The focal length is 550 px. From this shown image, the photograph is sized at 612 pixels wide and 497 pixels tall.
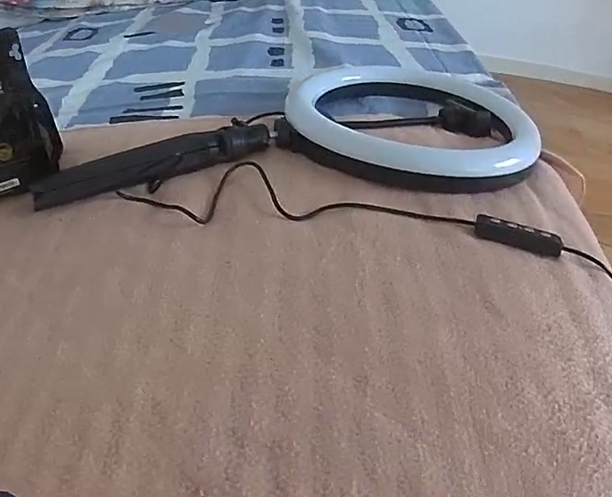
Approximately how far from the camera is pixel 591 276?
0.38 metres

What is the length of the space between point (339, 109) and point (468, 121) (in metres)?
0.13

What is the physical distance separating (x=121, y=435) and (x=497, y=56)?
1638 mm

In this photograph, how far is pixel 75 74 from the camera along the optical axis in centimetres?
71.7

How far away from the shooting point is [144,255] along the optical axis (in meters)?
0.38

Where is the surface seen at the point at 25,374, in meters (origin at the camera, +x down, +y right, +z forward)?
(0.072, -0.169, 0.294)

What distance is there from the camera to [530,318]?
0.34 m

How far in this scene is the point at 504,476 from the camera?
0.25 m

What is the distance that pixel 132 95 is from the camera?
64.4cm

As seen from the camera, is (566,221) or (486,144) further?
(486,144)

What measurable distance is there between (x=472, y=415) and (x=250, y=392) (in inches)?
4.82

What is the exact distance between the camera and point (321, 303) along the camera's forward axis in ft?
1.13

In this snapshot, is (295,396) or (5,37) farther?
(5,37)

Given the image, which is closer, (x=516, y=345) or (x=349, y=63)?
(x=516, y=345)

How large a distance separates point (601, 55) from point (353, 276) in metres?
1.63

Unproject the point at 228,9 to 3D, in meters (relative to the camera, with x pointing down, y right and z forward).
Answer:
(-0.458, -0.134, 0.965)

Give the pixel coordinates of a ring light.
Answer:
[411, 136]

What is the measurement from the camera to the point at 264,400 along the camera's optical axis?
285 mm
